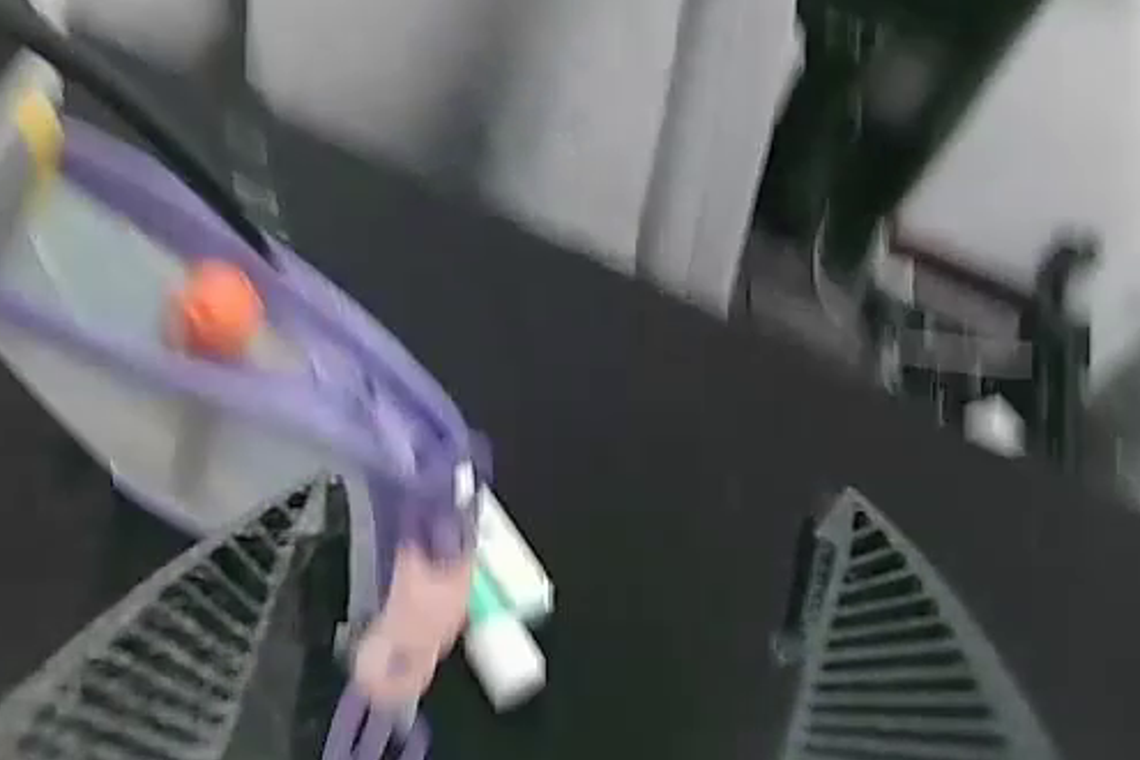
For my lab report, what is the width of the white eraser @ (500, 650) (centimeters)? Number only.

2.3

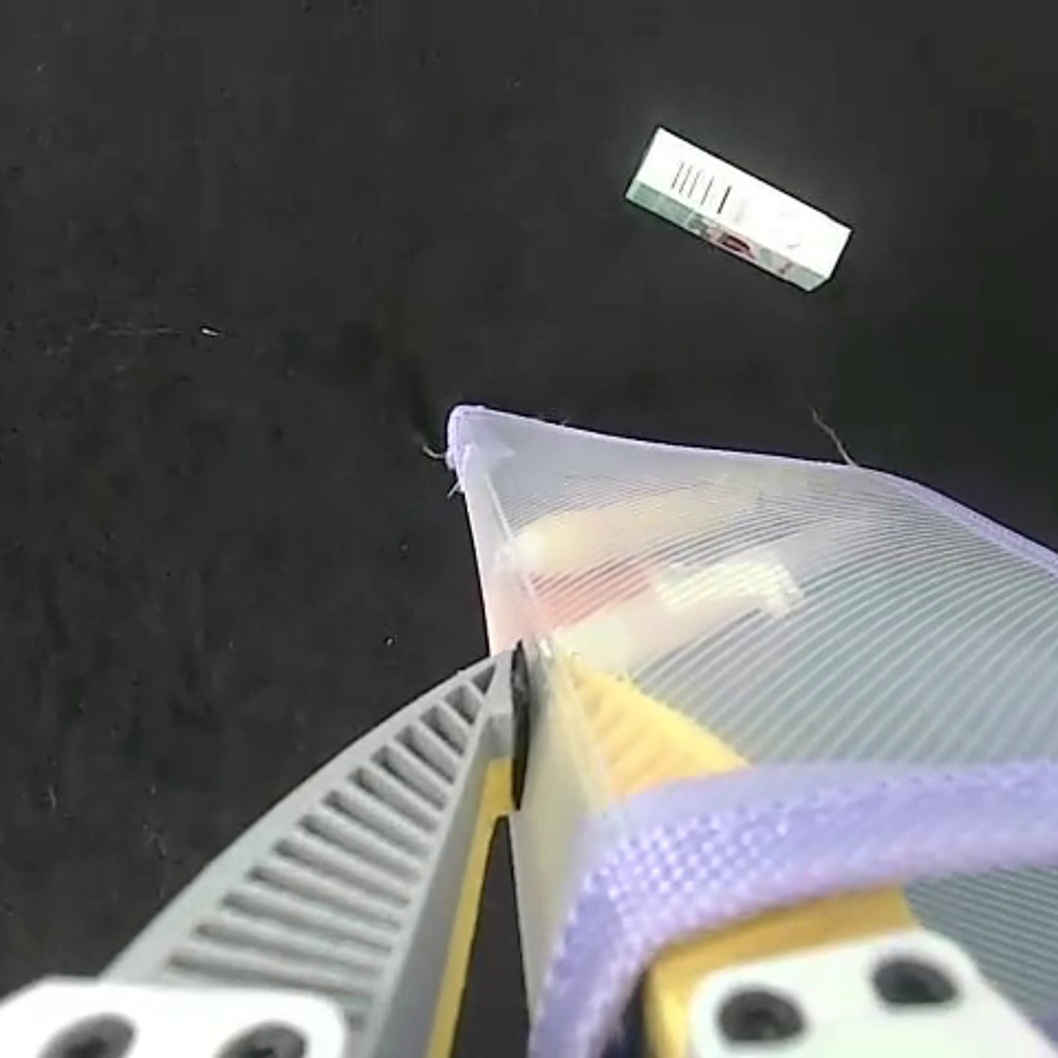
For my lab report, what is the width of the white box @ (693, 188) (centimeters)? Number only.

2.2

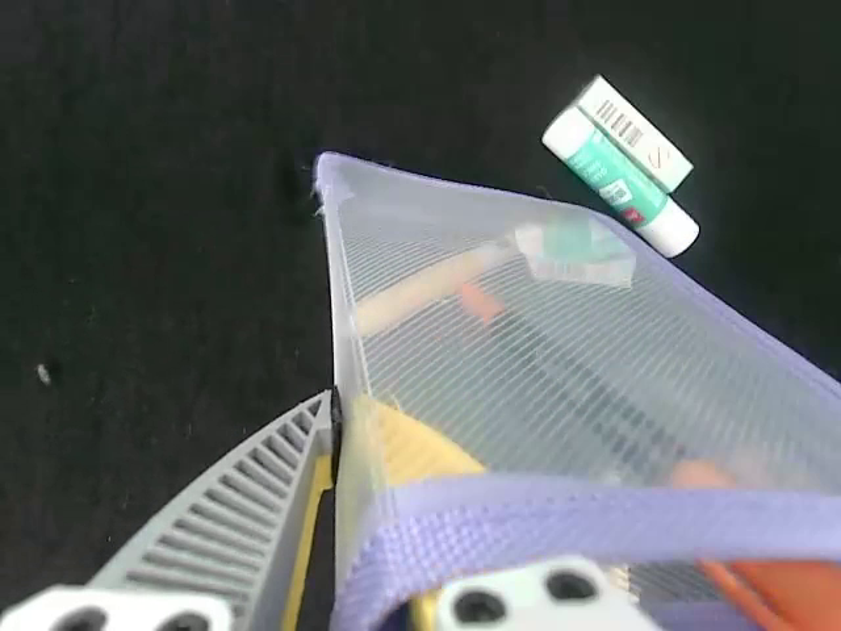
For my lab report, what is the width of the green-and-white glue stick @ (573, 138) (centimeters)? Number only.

2.0

